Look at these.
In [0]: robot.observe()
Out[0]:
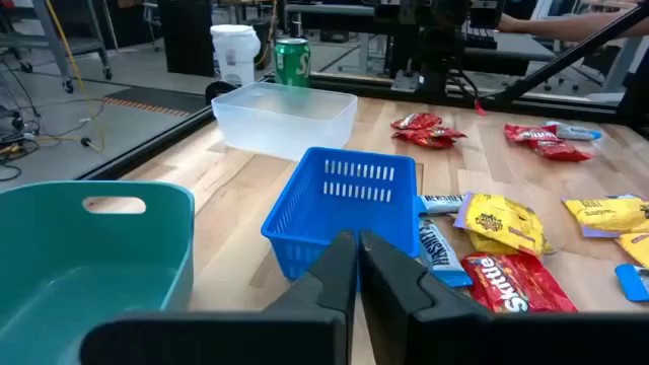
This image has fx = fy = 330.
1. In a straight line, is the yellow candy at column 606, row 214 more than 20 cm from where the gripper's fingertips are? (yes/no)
yes
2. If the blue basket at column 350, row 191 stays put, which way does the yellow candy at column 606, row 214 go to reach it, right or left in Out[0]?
left
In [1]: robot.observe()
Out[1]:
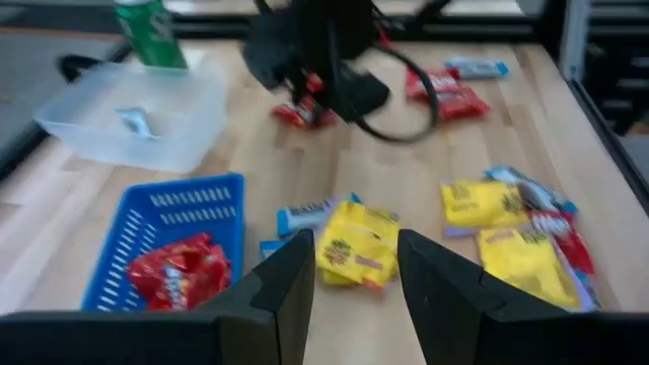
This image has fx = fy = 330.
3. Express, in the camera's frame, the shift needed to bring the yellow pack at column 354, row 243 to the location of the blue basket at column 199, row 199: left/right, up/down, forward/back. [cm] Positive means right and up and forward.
(-14.9, 3.8, 3.2)
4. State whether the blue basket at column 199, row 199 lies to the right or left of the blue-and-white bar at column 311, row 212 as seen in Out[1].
left
